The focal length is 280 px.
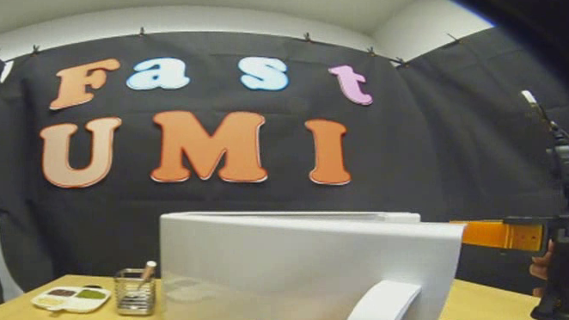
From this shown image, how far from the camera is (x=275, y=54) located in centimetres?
118.1

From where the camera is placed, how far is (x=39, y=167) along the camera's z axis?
740 mm

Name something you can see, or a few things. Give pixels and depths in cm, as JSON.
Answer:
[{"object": "swung-out door", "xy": [300, 284], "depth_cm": 18.6}]

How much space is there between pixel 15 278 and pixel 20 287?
5.2cm

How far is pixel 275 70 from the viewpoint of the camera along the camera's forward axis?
1.149m

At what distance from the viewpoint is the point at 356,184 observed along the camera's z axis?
3.519 feet

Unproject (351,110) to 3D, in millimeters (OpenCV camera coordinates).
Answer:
(293, -244, 1139)

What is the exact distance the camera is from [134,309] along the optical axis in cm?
41.2

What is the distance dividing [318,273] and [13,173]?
1.182 m

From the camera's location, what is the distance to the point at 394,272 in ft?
0.471

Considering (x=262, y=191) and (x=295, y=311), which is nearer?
(x=295, y=311)

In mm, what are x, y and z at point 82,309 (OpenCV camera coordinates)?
(-405, 345, 369)

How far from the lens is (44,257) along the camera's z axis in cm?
68.4

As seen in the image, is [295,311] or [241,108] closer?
[295,311]

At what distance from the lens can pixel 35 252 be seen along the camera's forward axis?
0.668 m

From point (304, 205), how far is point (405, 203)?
19.79 inches

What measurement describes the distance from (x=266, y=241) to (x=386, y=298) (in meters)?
0.119
